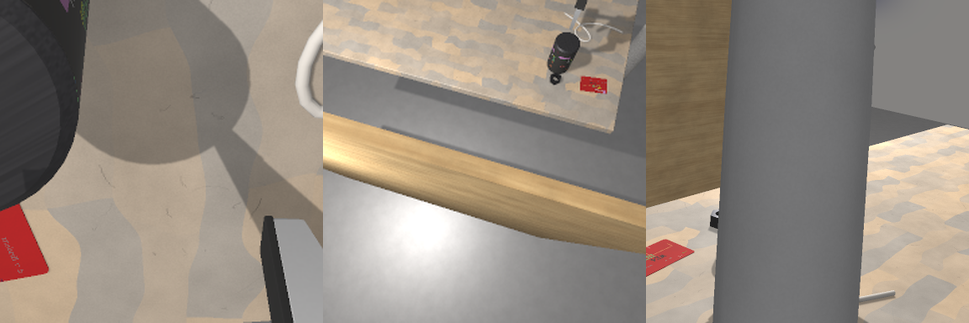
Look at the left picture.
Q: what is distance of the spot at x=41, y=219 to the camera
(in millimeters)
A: About 332 millimeters.
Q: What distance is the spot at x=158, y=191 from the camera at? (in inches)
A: About 12.8 inches.
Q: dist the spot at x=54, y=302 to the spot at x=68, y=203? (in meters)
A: About 0.068 meters.
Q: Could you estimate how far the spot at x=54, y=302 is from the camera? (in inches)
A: About 14.4 inches.
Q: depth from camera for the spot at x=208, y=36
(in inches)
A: About 11.0 inches.
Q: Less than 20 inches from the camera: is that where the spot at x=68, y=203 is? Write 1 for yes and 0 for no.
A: 1
